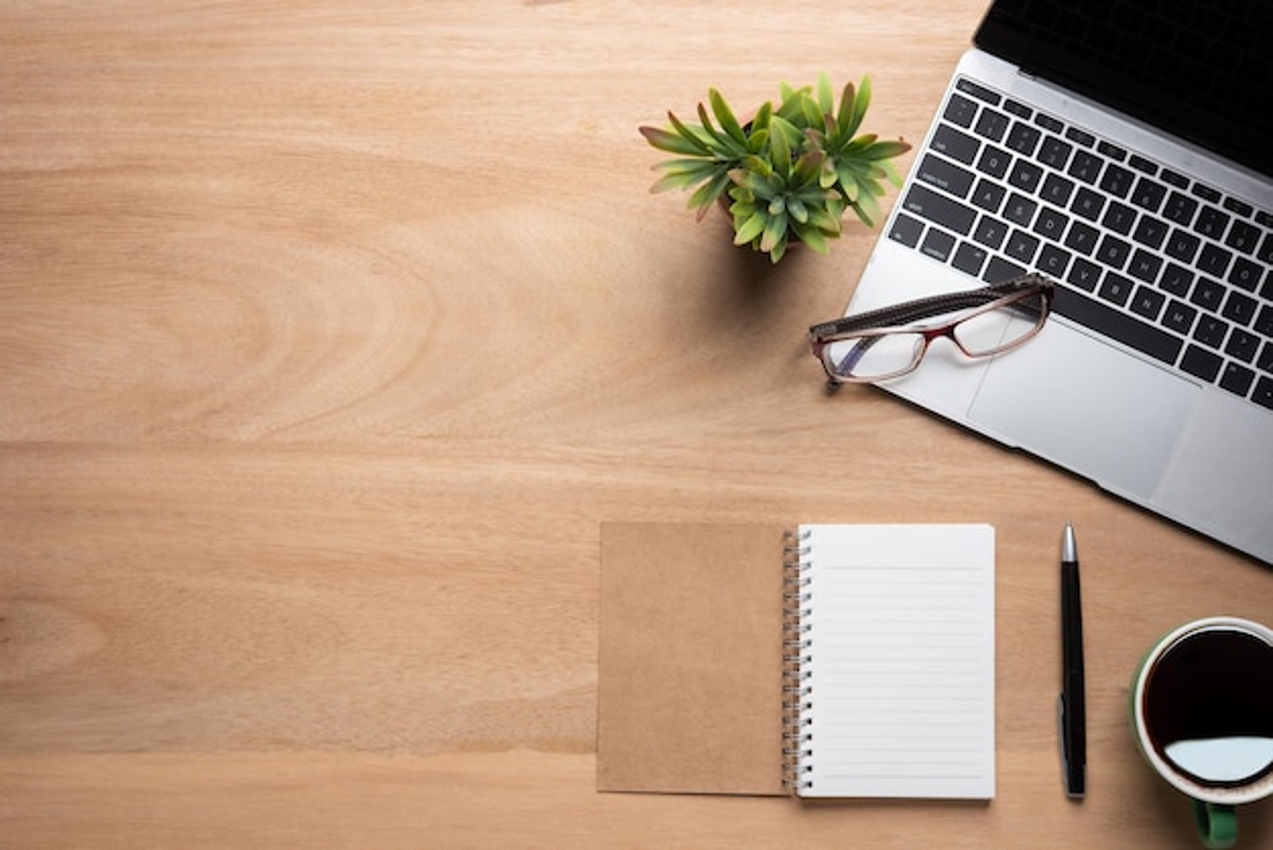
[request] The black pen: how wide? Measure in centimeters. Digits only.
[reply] 1.1
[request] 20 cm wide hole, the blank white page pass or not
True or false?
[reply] True.
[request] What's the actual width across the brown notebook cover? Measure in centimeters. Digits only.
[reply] 9.8
